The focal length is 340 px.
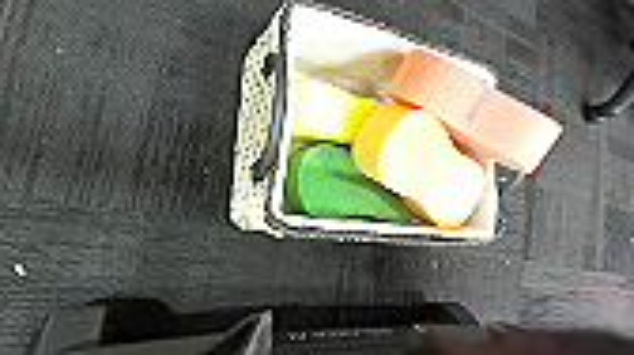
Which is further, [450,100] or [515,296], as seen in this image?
[515,296]

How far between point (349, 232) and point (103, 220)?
1.062ft

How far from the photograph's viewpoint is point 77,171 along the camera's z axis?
435mm

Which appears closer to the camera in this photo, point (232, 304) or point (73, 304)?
point (73, 304)

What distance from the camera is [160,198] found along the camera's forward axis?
18.86 inches

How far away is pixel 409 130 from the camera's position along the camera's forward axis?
43.1cm

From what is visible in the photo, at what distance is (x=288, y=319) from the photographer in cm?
56.0

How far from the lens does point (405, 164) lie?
44.7 centimetres

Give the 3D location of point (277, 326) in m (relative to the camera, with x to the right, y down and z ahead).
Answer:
(-0.057, 0.228, 0.550)

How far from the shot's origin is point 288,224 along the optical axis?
380 mm

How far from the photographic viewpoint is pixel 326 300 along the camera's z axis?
594 millimetres

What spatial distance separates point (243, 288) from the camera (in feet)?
1.731

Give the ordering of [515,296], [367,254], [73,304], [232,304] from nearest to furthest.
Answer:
[73,304] < [232,304] < [367,254] < [515,296]

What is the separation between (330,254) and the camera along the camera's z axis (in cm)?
60.1

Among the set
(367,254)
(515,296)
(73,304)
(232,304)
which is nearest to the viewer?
(73,304)

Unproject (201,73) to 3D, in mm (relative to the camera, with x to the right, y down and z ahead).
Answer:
(-168, -172, 512)

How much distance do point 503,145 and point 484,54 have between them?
49.5 cm

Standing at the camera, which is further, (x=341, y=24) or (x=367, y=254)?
(x=367, y=254)

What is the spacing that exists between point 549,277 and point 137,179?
0.994 meters

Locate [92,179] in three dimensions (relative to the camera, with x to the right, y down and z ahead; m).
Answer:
(-0.289, -0.010, 0.442)

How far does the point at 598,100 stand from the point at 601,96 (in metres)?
0.026

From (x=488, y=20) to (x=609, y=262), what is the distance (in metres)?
0.821
